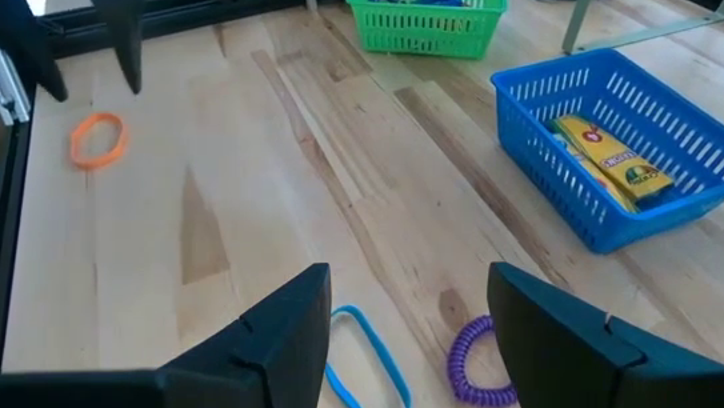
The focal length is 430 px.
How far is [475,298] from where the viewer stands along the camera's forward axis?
10.35 inches

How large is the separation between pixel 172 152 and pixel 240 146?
5.6 cm

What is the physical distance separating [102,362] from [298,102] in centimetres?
25.8

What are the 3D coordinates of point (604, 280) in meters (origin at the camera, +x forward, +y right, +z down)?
(0.265, 0.153, 0.048)

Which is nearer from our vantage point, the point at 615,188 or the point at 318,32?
the point at 615,188

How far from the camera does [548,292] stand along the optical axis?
0.085 m

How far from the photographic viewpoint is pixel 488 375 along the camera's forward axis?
0.230 m

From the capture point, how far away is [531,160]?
0.309m

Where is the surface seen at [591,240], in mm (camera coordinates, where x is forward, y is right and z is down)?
(273, 148, 24)

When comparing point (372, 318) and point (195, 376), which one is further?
point (372, 318)

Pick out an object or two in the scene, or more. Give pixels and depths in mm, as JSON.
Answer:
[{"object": "purple coil", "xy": [476, 363], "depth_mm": 235}]

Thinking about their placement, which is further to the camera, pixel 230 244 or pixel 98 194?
pixel 98 194

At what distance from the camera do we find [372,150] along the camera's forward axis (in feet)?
1.171

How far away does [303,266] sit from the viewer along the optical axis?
0.937ft

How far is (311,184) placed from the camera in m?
0.334

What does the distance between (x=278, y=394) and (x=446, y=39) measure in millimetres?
422

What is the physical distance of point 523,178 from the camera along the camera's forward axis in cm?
32.7

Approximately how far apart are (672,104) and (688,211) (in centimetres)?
9.0
